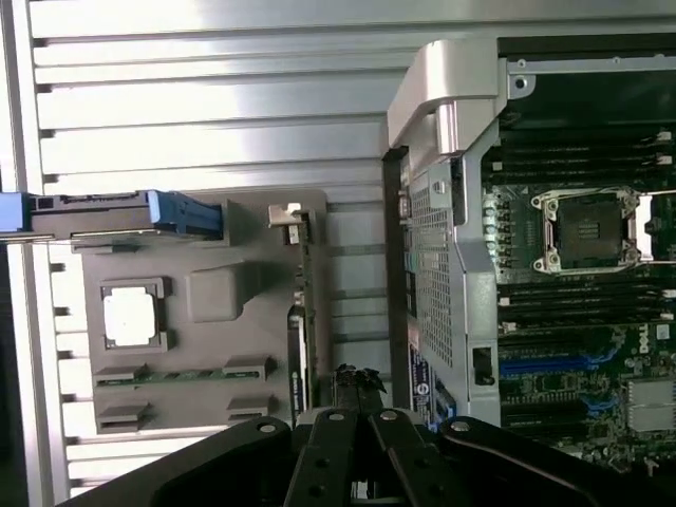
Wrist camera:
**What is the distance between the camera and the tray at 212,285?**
Roughly 9.1 inches.

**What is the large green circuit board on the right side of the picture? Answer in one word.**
Motherboard

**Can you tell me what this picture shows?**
A black robot gripper hovers over a ridged metal surface holding a grey tray of computer parts on the left and an open computer case on the right.

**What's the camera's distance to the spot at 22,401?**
Depth: 14.7 inches.

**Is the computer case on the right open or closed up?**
The computer case is open, with its insides exposed.

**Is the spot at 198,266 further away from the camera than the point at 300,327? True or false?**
True.

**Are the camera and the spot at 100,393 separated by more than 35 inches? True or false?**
False.

